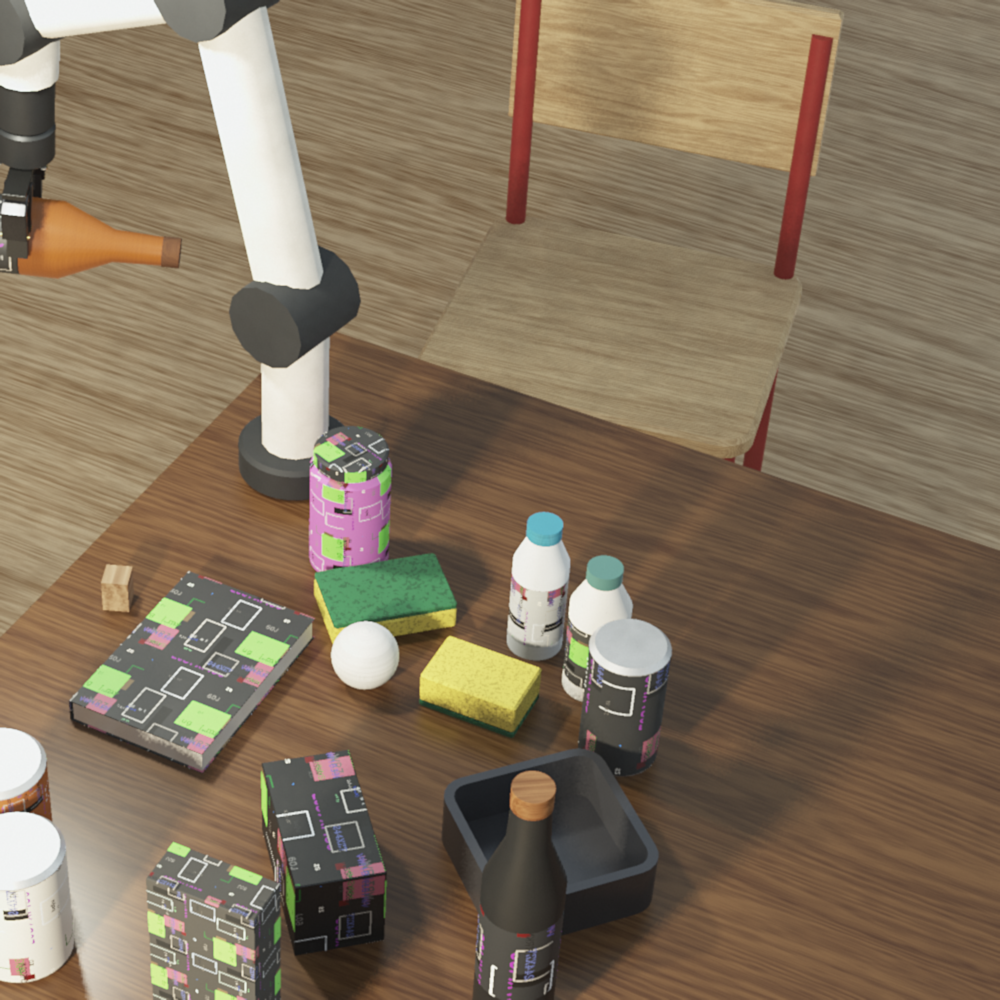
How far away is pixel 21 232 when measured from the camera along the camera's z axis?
2120 millimetres

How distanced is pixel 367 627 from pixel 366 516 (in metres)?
0.119

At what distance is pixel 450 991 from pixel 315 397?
2.013 feet

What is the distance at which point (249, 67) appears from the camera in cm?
188.5

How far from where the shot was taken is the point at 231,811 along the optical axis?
180.5 centimetres

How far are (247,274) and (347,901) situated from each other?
228.2cm

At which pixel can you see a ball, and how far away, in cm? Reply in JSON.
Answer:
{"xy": [365, 655], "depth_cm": 188.4}

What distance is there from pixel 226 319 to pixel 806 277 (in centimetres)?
100.3

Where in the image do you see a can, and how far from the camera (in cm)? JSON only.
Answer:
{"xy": [625, 694], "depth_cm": 179.5}

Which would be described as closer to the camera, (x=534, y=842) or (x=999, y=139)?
(x=534, y=842)

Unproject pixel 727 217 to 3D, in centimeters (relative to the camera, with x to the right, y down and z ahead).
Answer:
(40.7, -50.6, 405.8)

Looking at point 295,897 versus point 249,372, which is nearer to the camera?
point 295,897

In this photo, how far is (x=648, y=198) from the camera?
4.092 m

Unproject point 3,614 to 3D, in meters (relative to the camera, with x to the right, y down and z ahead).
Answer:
(-0.689, 0.159, 3.144)

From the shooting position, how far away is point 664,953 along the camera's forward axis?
171.9 centimetres

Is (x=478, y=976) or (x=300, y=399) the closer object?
(x=478, y=976)

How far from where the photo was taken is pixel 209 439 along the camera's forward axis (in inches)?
85.56

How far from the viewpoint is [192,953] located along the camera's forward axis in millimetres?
1527

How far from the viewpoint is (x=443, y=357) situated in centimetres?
288.9
